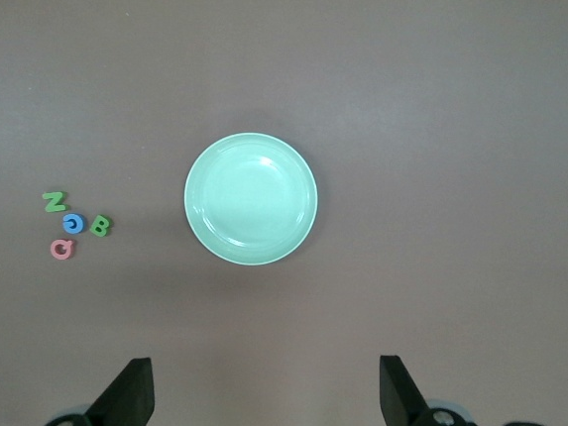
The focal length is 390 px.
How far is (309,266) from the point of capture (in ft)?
2.00

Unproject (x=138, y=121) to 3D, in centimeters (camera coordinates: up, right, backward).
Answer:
(13.9, -22.1, -58.7)

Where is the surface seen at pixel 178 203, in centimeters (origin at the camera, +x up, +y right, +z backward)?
(1.4, -16.4, -60.2)

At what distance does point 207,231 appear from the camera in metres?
0.59

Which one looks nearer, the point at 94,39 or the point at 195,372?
the point at 94,39

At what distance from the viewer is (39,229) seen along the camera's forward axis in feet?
2.01

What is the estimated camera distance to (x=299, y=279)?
614 mm

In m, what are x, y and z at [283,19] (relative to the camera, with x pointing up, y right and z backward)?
(0.282, -0.001, -0.564)

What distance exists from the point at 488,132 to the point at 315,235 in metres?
0.31

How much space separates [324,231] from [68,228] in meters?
0.40

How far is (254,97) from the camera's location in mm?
579

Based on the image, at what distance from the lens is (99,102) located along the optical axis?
0.58m

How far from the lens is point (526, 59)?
563 mm

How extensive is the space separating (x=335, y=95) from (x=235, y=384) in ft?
1.63

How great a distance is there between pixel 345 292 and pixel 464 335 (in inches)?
8.37

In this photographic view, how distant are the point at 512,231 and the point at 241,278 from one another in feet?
1.44

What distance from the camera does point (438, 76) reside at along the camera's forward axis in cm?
56.9

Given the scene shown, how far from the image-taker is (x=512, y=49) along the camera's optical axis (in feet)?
1.84

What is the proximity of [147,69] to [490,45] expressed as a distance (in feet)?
1.67

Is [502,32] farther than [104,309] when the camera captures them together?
No

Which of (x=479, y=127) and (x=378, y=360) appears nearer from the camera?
(x=479, y=127)
